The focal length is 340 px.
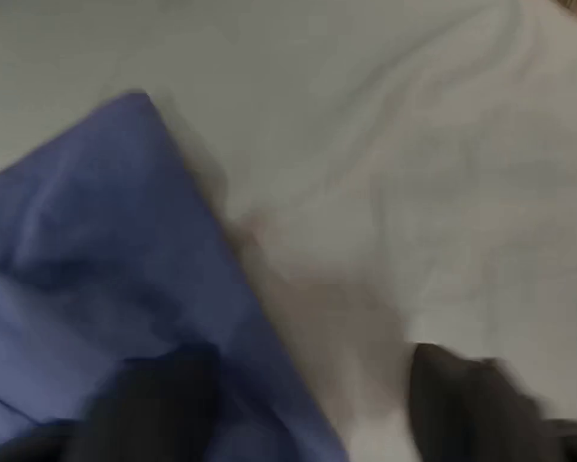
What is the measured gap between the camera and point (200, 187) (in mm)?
170

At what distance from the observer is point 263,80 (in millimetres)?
173

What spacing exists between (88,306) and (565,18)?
44.2 centimetres

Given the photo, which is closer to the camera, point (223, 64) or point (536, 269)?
point (536, 269)

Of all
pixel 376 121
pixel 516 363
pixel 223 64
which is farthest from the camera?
pixel 223 64

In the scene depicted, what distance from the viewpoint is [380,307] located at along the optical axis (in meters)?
0.123

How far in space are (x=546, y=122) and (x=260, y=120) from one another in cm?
16.2

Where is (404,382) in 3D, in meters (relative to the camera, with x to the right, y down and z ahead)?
(0.041, 0.056, 0.112)

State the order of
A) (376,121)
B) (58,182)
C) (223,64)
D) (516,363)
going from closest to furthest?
(516,363) < (376,121) < (223,64) < (58,182)

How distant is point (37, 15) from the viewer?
0.858ft

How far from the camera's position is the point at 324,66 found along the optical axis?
0.174 m

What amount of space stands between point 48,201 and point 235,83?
15.5 cm

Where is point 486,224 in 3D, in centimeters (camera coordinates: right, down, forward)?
(8.6, -0.2, 13.1)

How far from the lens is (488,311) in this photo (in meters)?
0.117

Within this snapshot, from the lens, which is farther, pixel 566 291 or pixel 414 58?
pixel 414 58

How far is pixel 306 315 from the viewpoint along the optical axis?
0.409 ft

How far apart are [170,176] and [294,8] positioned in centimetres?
14.2

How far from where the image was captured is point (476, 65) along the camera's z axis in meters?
0.168

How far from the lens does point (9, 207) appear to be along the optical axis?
0.204 m

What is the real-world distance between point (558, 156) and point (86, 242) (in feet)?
0.936

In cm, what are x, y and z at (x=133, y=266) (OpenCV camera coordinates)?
(-9.2, 2.2, 18.9)

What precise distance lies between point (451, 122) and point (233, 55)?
0.429 feet
